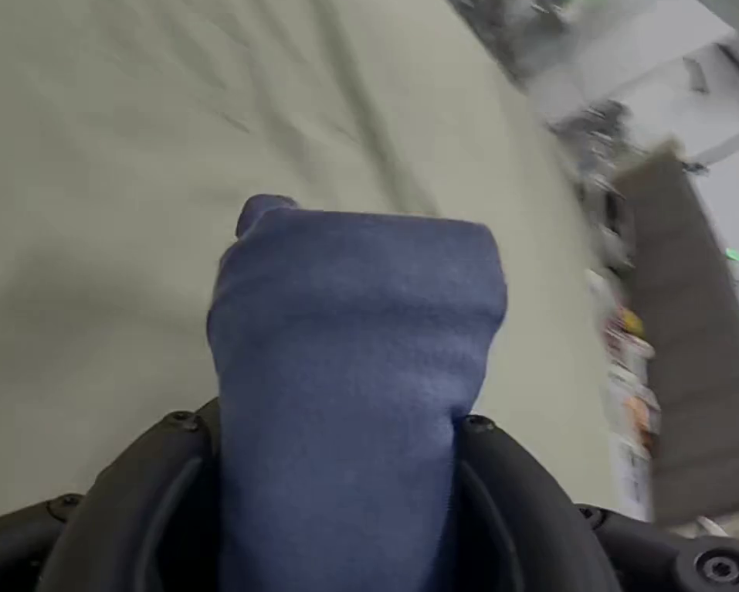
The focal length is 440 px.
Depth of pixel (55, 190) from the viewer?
About 176 millimetres.
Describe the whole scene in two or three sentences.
A bundle of soft blue cloth sits between the two black jaws of a gripper at the bottom of the view. Behind it is a wide, pale green-grey surface with some wrinkles. Along the right side, blurred, there are assorted small items, a long dark grey-brown shape and some white areas.
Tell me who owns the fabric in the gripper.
Can't tell from the photo.
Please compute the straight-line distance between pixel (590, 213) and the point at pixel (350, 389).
About 1291 millimetres.
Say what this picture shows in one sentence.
A black gripper holds a folded piece of blue fabric above a pale greenish surface, with a blurry, cluttered area off to the right.
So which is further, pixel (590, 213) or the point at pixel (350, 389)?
Pixel (590, 213).
